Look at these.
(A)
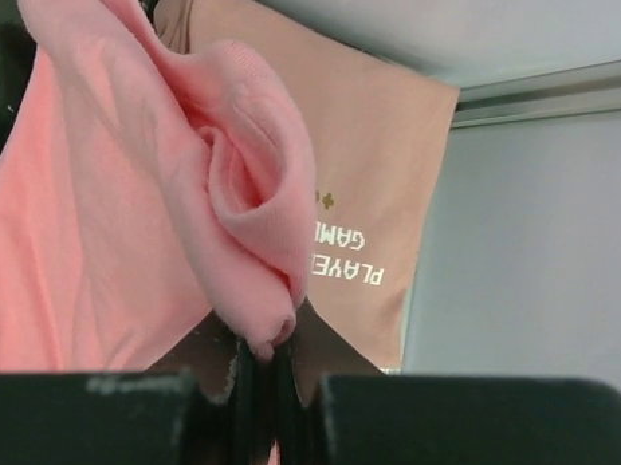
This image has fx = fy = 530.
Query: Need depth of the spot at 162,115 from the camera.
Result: The spot at 162,115 sits 13.1 centimetres from the camera.
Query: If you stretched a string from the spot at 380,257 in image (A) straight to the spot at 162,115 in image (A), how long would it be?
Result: distance from the spot at 380,257 in image (A) to the spot at 162,115 in image (A) is roughly 27.3 centimetres
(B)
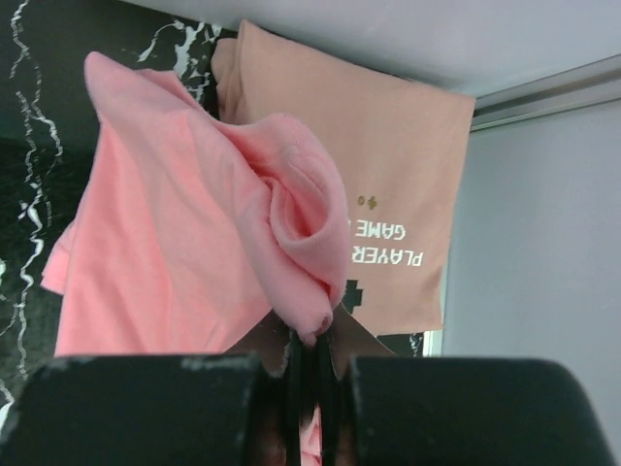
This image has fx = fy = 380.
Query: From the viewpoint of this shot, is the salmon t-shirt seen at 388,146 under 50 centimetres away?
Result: Yes
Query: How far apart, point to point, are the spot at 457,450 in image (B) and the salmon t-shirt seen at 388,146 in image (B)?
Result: Going straight from the spot at 457,450 in image (B) to the salmon t-shirt seen at 388,146 in image (B) covers 30.0 centimetres.
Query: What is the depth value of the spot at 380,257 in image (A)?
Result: The camera is separated from the spot at 380,257 in image (A) by 38.4 centimetres.
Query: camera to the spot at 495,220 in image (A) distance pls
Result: The range from the camera to the spot at 495,220 in image (A) is 44.4 centimetres.
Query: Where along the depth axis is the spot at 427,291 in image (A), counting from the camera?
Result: The z-distance from the camera to the spot at 427,291 in image (A) is 49.7 centimetres.
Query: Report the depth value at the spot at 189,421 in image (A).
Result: The spot at 189,421 in image (A) sits 3.8 centimetres from the camera.
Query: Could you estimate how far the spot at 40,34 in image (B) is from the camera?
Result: The spot at 40,34 in image (B) sits 23.3 centimetres from the camera.
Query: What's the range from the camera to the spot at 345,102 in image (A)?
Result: The spot at 345,102 in image (A) is at a depth of 34.9 centimetres.
